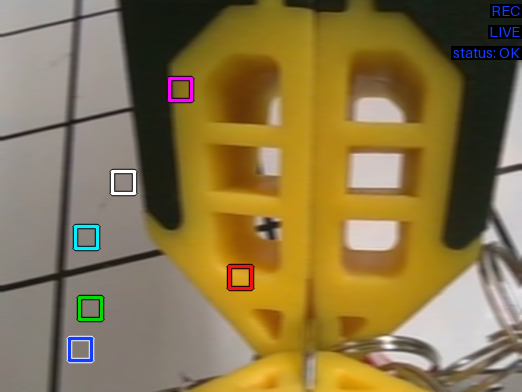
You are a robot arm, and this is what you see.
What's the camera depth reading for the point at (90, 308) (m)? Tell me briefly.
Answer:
Roughly 0.267 m from the viewpoint.
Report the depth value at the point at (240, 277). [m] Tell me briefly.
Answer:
0.092 m.
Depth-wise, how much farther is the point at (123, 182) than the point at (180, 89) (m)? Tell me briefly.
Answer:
The point at (123, 182) sits 0.226 m further back.
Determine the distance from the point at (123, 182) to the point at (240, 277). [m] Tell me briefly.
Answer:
Straight line: 0.227 m.
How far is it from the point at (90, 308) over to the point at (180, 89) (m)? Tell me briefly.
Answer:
Estimated: 0.207 m.
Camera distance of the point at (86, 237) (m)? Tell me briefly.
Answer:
About 0.291 m from the camera.
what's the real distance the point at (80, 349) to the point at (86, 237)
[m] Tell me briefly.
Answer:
Approximately 0.057 m.
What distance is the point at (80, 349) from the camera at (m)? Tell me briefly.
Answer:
Depth: 0.257 m.
